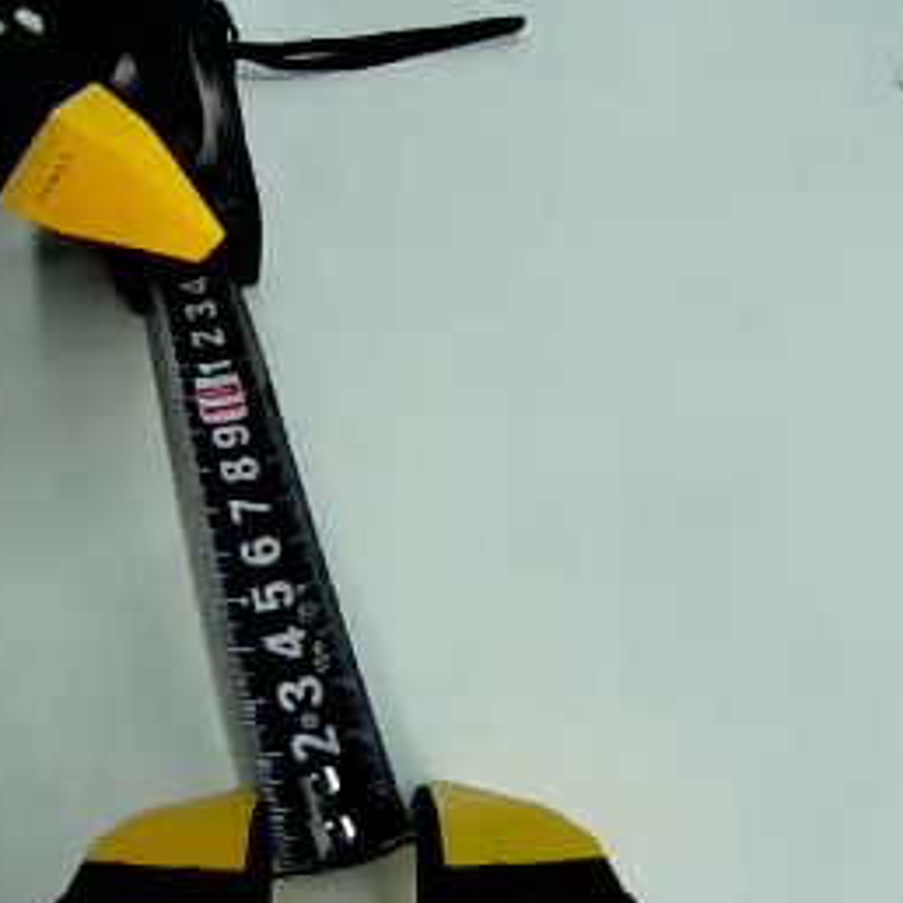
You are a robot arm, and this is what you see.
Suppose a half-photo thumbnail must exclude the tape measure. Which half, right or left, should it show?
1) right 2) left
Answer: 1
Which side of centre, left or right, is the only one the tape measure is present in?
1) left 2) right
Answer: 1
